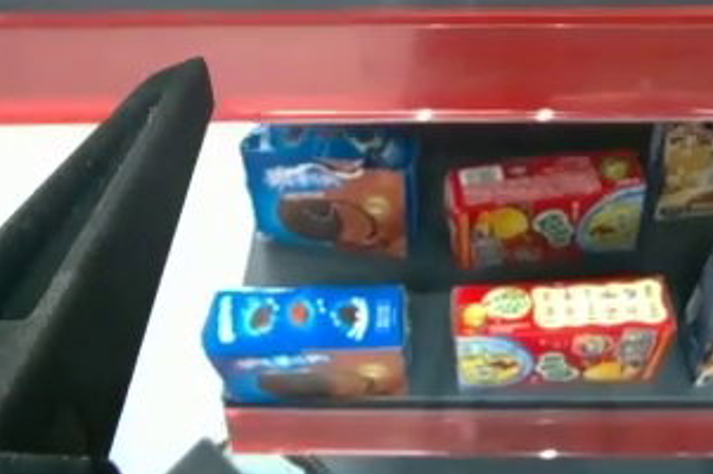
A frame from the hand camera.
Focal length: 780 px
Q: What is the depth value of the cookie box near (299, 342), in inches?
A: 19.5 in.
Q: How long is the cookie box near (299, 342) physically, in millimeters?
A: 130 mm, roughly.
